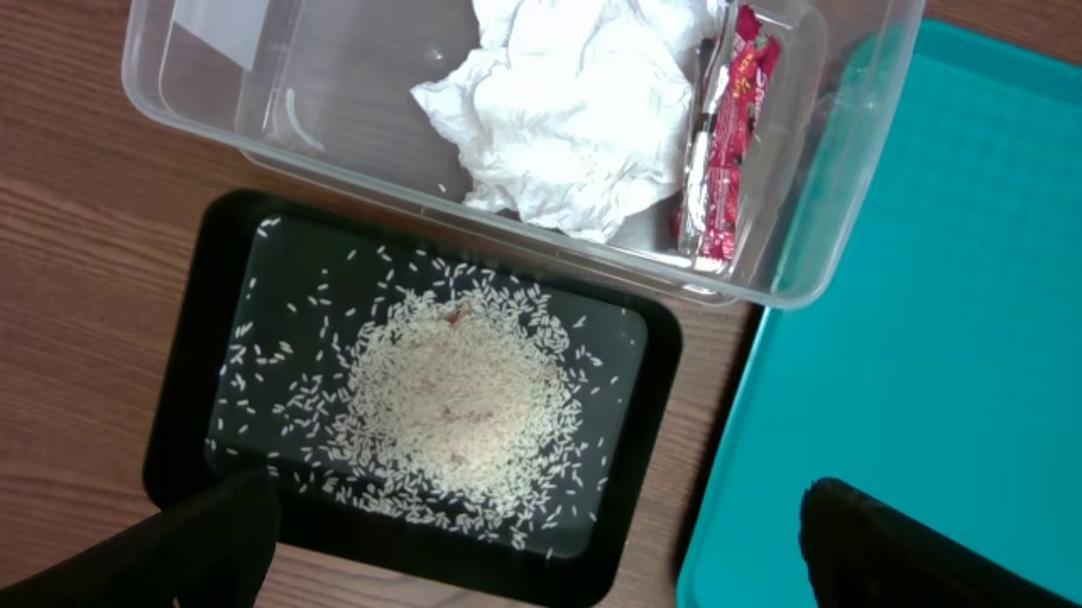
I want to know how far the black tray @ (316, 247) is from the teal tray @ (910, 394). [centimetres] Tell me briefly.
Answer: The distance is about 38.3 cm.
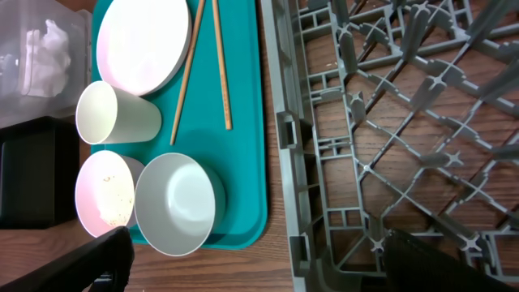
I want to know how far the teal tray @ (229, 150) is from the white cup @ (117, 118). [centimetres] Tell me briefly.
Answer: The distance is about 13.6 cm.
